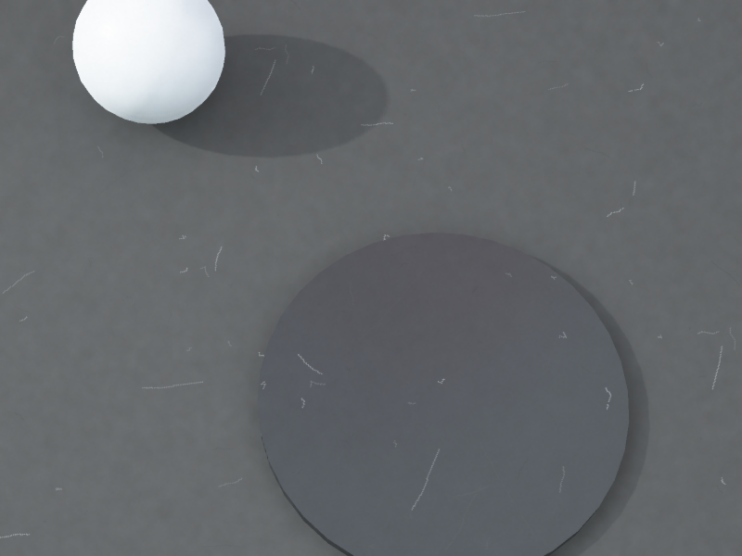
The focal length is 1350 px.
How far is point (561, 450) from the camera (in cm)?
35.4
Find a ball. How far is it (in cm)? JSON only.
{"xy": [148, 56], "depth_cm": 36.6}
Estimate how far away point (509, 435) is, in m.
0.356
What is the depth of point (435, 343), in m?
0.367
